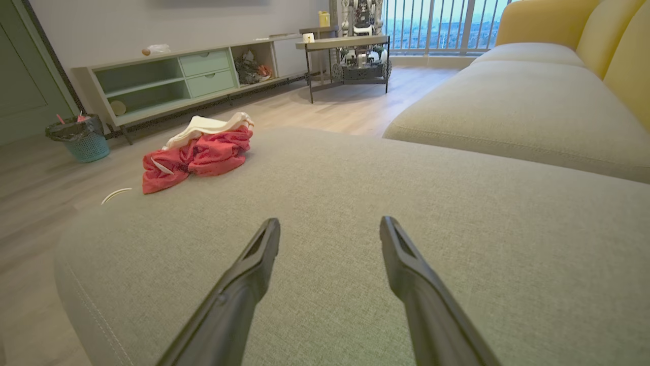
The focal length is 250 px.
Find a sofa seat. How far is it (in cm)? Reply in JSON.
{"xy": [529, 111], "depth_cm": 56.3}
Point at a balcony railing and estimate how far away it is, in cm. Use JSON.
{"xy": [432, 27], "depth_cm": 334.3}
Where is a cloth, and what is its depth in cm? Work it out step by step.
Pixel: (208, 156)
Endpoints: (144, 173), (249, 144)
Size in the image = √((249 − 144)² + (173 − 144)²) = 109 px
Physical size ≈ 16.5 cm
Distance from the camera = focal length × physical size ÷ size in the image = 250 × 16.5 ÷ 109 = 37.8 cm
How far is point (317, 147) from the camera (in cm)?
45.2
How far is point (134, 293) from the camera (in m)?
0.24
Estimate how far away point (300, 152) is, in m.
0.44
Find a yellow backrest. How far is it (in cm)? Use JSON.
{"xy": [599, 41], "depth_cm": 120.4}
